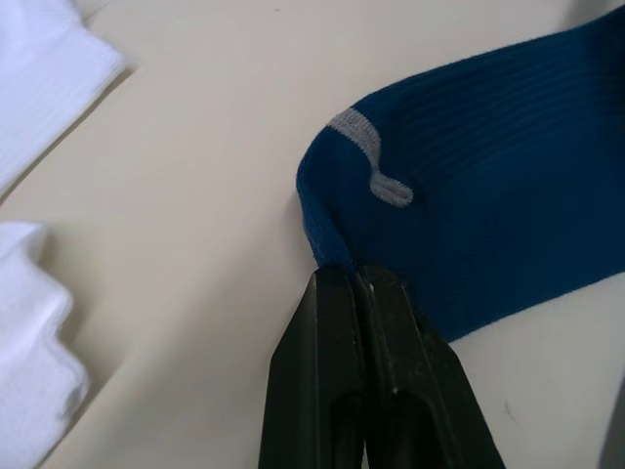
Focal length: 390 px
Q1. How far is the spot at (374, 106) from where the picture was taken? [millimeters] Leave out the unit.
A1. 101

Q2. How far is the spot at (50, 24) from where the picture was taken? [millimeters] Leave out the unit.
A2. 171

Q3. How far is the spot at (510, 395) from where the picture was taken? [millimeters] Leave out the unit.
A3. 93

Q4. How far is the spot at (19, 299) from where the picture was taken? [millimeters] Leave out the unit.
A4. 105

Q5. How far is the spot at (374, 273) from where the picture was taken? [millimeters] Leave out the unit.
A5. 78

